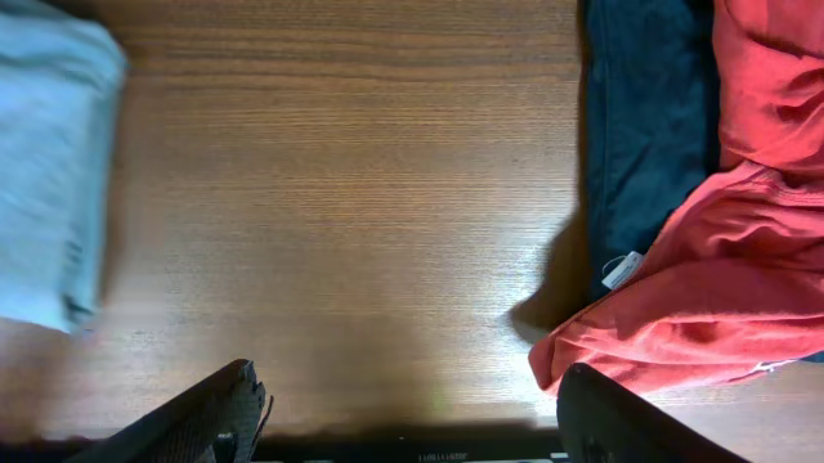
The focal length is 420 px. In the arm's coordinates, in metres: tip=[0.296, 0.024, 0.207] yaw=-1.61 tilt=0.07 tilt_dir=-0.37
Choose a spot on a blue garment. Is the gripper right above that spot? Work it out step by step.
Blue garment: pixel (53, 167)
Spot straight below the gripper: (403, 170)
Gap right in the picture ≈ -0.232 m
Gap up in the picture ≈ 0.007 m
Picture right, in the arm's axes = (cos(yaw), sin(yaw)) = (cos(-1.61), sin(-1.61)) = (-0.039, -0.999)
Picture up, in the arm's axes = (-sin(yaw), cos(yaw)) = (0.999, -0.039)
Move = gap right × picture right + gap up × picture up = -0.232 × (-0.039, -0.999) + 0.007 × (0.999, -0.039) = (0.016, 0.231) m
Goal = tip + move = (0.296, 0.024) + (0.016, 0.231) = (0.312, 0.255) m
Distance to move = √(0.016² + 0.231²) = 0.232 m
Lined up (within 0.02 m)? 0.232 ≥ 0.02, so no
